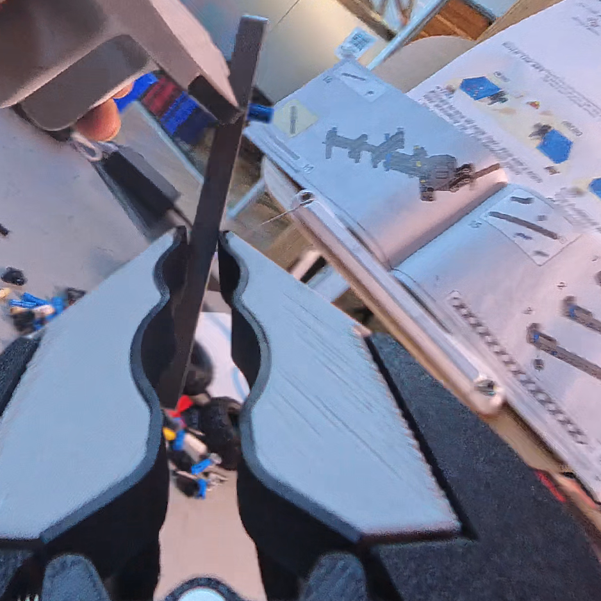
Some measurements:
### Give the depth of the surface at (515, 109) relative to the camera. (in mm) Just the number.
468

### I need to know: is the surface at (444, 175) nearer the camera than the surface at (233, 275) is? Yes or no?
no

### I'd like the distance from the camera to the surface at (600, 191). (in mm) Just the number.
441

### How far does the camera sit from the surface at (327, 205) (mm)? Just the number.
424

### The surface at (398, 288) vs the surface at (91, 447): is the first one farther from the camera? Yes or no?
yes

### Length of the straight line joining the surface at (91, 447) and the surface at (327, 205) (mm)? Just the number.
369

### dist the surface at (233, 275) to the surface at (515, 109) (mm)? Just the number.
424

